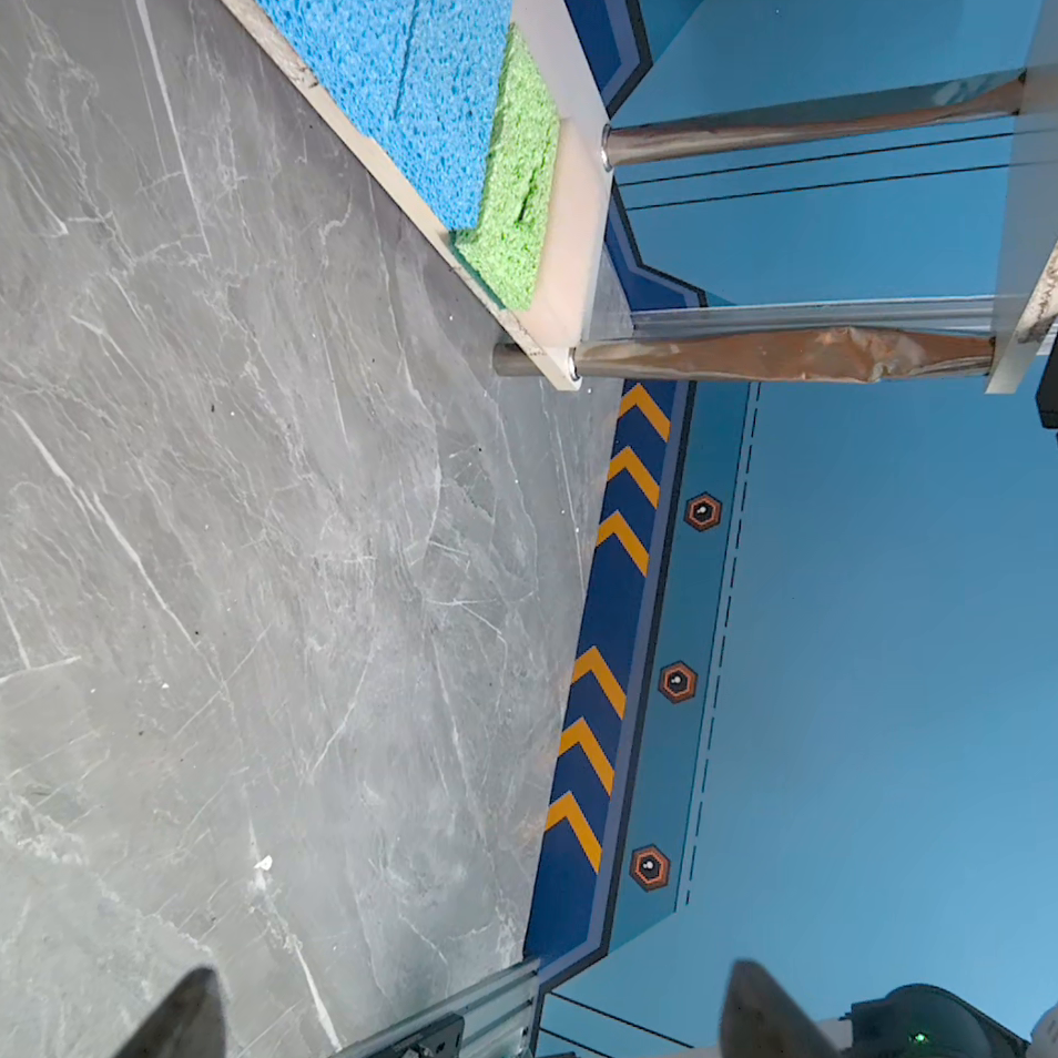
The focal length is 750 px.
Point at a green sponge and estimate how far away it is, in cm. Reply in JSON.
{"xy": [499, 246], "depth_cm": 40.1}
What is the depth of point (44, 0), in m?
0.260
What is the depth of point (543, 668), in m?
0.767
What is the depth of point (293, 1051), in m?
0.453
